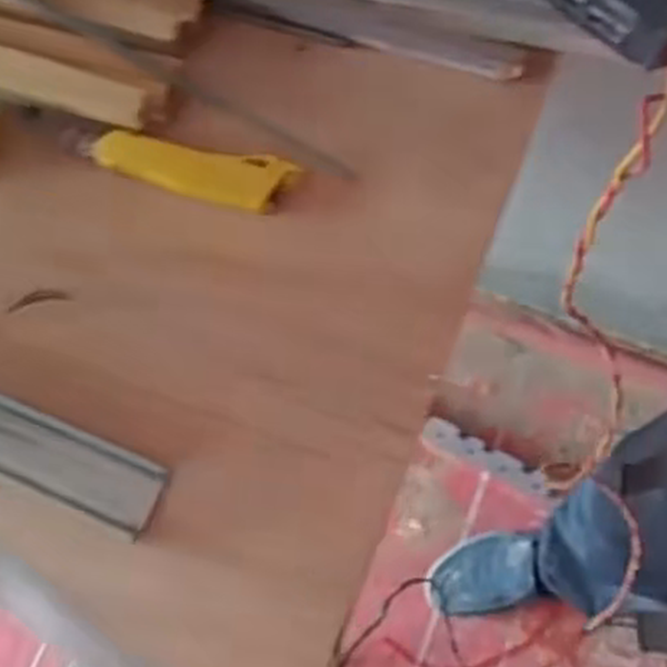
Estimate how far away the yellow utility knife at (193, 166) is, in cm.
71.4
